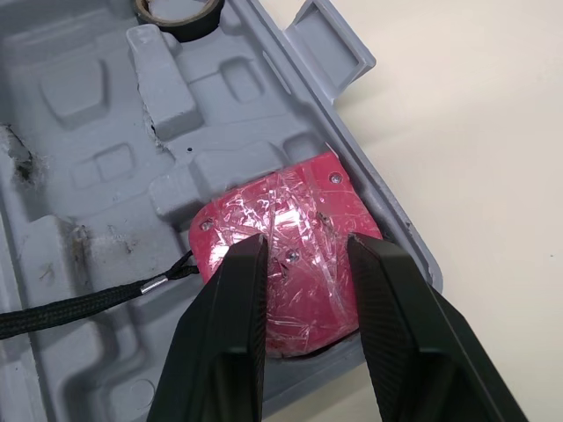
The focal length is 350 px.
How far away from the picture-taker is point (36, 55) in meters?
0.155

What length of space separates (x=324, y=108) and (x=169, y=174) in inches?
2.42

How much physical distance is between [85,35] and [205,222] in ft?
0.398

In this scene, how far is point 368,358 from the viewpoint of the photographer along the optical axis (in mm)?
85

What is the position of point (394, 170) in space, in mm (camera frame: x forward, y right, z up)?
(141, 46, 19)

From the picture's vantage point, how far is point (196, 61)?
0.489ft

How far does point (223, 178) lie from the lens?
117 millimetres

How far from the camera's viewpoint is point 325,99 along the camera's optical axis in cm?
12.7

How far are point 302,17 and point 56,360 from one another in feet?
0.472

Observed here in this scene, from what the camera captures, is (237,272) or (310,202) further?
(310,202)

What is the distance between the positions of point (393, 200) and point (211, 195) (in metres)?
0.061

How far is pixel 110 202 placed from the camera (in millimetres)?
130

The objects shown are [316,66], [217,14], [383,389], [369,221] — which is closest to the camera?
[383,389]

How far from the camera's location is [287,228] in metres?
0.107

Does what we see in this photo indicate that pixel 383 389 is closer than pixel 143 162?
Yes

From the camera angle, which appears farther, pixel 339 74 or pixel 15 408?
pixel 339 74

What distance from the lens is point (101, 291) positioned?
0.106 metres

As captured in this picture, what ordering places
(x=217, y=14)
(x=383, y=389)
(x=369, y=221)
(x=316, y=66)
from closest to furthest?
(x=383, y=389), (x=369, y=221), (x=316, y=66), (x=217, y=14)

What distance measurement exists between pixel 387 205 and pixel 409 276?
4.5 centimetres

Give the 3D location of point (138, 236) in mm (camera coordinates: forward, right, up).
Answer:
(122, -51, -7)

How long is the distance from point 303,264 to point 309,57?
0.082 metres

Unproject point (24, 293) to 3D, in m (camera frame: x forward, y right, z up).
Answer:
(0.103, -0.078, -0.023)

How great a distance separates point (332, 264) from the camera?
0.103 metres
